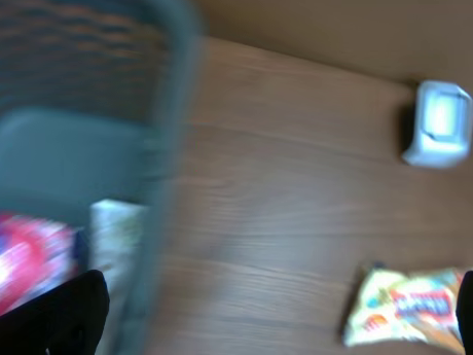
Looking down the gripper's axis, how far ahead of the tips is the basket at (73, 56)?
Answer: roughly 11.6 inches
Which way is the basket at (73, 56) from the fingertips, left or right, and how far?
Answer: 8.4 inches left
